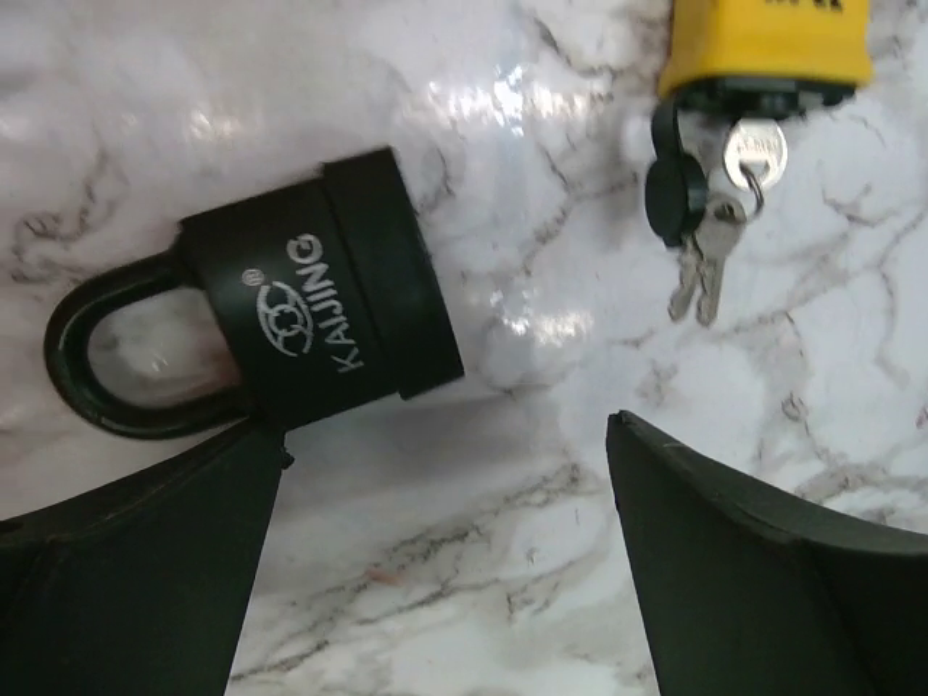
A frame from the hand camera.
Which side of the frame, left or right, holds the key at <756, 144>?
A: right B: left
A
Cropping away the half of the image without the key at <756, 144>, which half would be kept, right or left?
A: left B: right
B
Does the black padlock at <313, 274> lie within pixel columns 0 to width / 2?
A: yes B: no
A
